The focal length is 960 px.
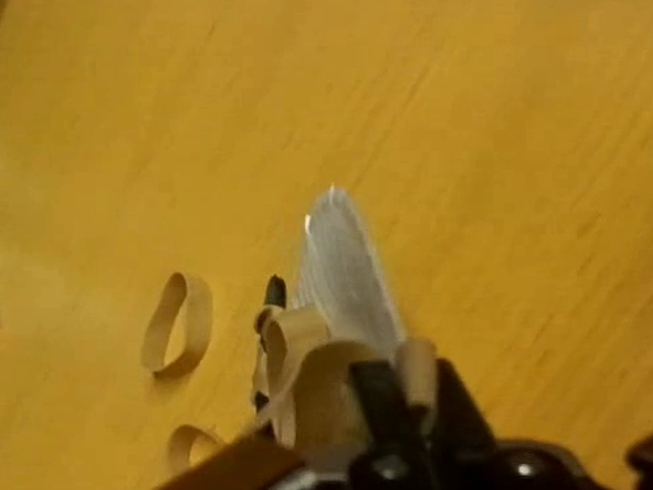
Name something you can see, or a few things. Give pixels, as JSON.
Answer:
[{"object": "white plate", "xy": [348, 262]}]

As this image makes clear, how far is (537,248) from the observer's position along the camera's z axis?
0.315 metres

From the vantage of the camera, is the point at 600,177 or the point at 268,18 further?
the point at 268,18

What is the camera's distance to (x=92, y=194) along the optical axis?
54.5cm

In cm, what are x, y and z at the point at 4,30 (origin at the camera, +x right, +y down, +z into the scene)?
(-23.8, -15.8, 70.7)

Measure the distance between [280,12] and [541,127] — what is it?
0.576ft

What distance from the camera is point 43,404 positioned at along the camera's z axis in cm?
51.7

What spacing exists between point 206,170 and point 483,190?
172 millimetres

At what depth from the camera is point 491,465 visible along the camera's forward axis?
131mm

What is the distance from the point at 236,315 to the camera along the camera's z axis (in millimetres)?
418

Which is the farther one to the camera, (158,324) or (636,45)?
(158,324)

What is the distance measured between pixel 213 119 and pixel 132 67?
0.329ft

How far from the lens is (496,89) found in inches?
13.74

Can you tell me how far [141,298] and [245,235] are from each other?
7.9 centimetres

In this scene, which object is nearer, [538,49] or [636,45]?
[636,45]

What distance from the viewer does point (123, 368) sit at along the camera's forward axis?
47.0 centimetres

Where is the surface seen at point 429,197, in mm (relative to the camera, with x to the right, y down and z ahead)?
(37, -17, 356)

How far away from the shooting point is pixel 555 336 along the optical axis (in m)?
0.299
